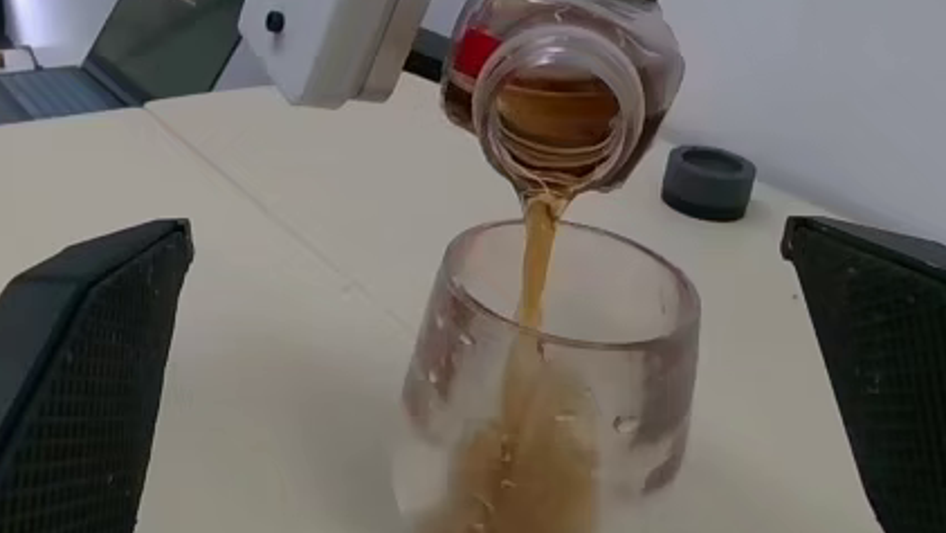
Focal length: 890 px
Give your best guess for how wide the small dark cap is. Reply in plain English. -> To grasp the small dark cap, the gripper must open about 6.0 cm.
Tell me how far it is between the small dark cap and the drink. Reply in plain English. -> Straight-line distance, the small dark cap to the drink: 41.2 cm.
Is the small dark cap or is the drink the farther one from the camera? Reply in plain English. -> Between the small dark cap and the drink, the one lying at greater depth is the small dark cap.
